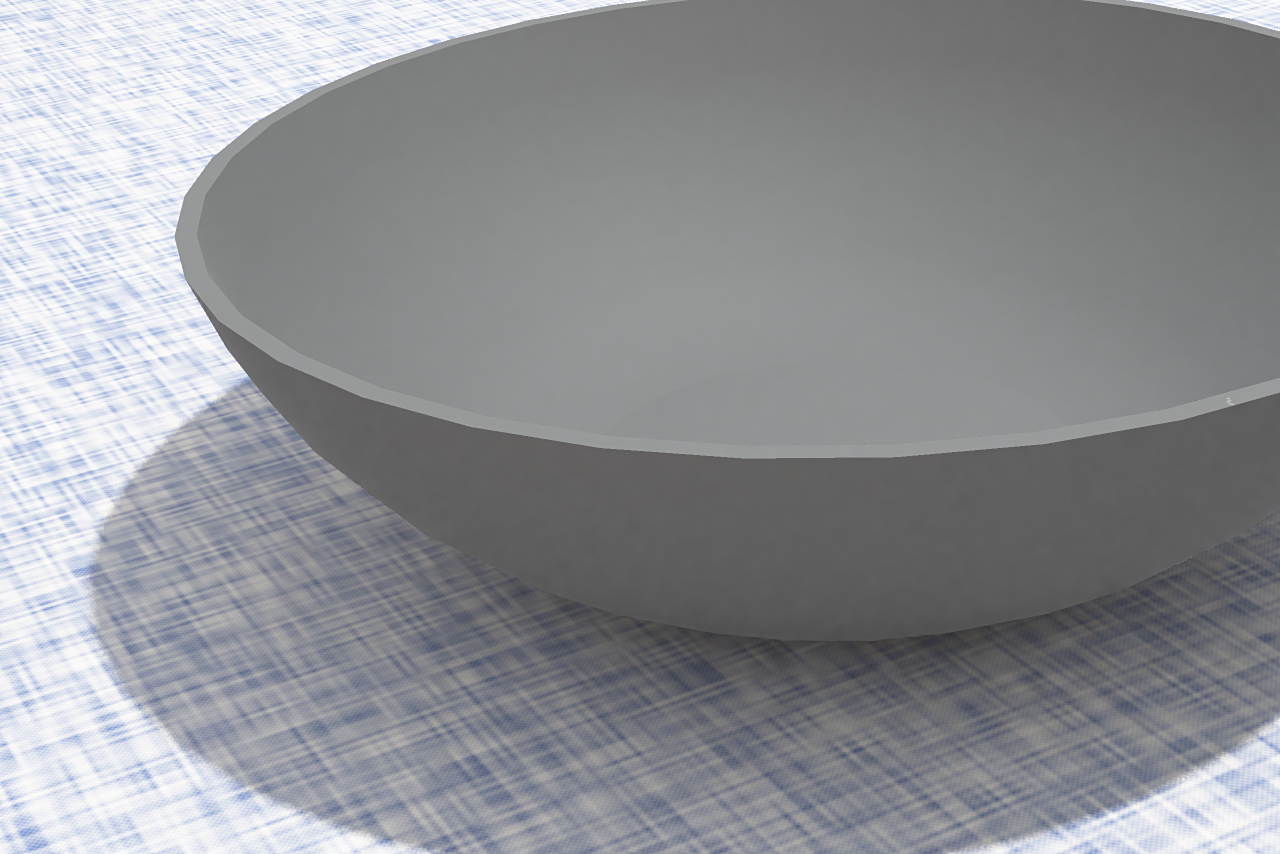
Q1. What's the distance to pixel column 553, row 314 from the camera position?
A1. 38.4 centimetres

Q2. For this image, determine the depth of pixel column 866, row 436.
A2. 35.7 centimetres

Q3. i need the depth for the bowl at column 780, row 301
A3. 39.5 centimetres

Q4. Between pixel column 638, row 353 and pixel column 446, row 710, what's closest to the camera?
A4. pixel column 446, row 710

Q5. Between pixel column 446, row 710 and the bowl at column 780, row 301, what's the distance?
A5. 12.0 centimetres

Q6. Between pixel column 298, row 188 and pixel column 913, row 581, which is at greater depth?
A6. pixel column 298, row 188

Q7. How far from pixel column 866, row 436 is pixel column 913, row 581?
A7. 9.4 centimetres

